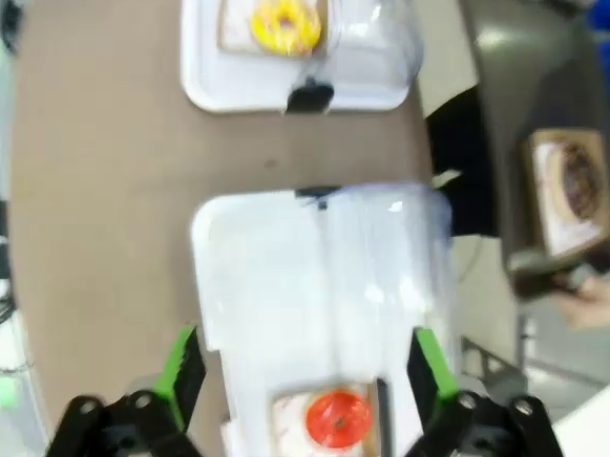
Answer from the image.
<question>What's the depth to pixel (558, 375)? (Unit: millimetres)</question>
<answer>About 1532 mm</answer>
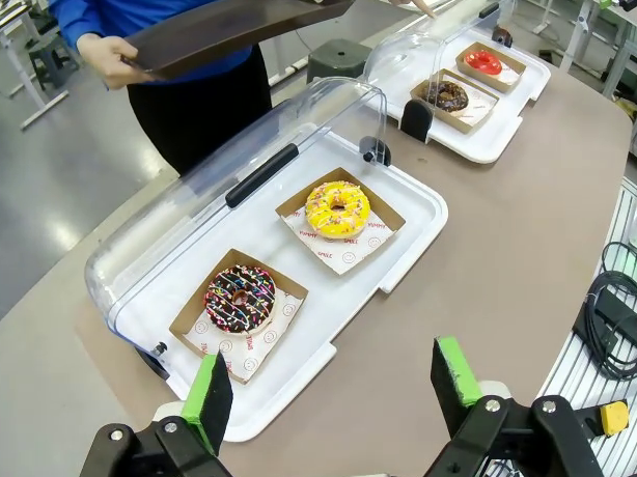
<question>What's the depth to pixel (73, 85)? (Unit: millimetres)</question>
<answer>About 2433 mm</answer>
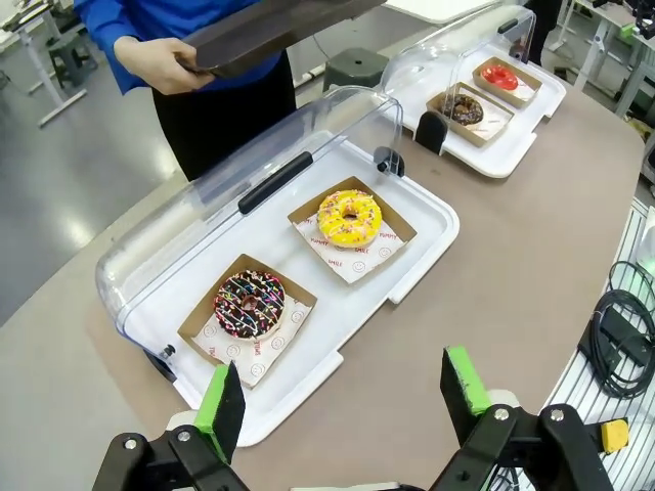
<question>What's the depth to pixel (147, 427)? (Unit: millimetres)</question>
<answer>About 418 mm</answer>
